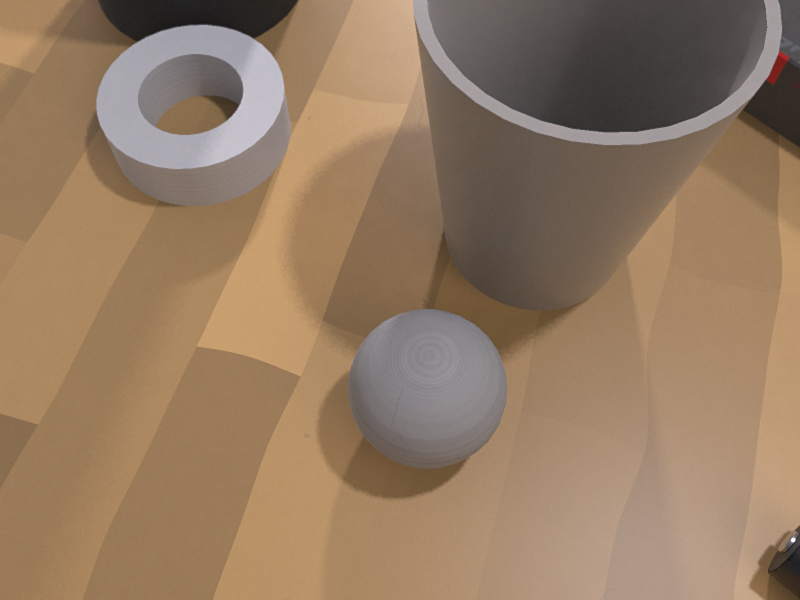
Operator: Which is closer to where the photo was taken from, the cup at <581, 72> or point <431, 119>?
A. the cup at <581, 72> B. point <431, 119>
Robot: B
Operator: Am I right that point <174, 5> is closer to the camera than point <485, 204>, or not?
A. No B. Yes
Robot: A
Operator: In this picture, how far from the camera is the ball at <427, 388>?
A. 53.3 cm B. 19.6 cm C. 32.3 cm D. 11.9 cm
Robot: B
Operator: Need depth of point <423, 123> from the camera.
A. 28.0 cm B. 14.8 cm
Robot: A
